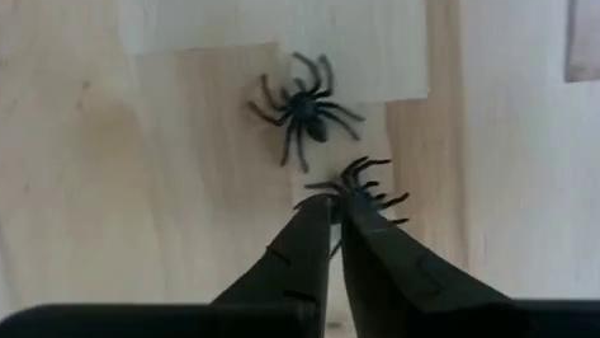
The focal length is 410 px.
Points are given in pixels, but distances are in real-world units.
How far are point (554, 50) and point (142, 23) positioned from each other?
122 mm

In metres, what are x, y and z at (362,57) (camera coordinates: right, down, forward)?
(0.018, -0.032, 0.119)

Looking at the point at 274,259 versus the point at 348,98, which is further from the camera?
the point at 348,98

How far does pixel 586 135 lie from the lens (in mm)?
130

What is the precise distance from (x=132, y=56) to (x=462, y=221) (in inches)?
4.43

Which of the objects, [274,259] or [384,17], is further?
[384,17]

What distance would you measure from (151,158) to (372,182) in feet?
0.22

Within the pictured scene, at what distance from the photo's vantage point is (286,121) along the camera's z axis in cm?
12.2

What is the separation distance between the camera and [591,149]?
132 millimetres

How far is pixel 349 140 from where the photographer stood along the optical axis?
12.5cm

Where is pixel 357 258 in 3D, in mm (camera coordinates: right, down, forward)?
(12, 19, 89)

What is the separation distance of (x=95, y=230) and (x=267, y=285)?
0.08m

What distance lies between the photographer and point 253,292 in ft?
0.20

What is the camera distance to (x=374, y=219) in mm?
92

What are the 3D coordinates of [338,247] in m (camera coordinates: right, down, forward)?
(0.012, 0.024, 0.131)

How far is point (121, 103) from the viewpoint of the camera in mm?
118

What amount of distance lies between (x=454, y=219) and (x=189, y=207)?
84 mm

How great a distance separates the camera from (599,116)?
0.13 m

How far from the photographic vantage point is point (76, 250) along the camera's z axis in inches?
5.01
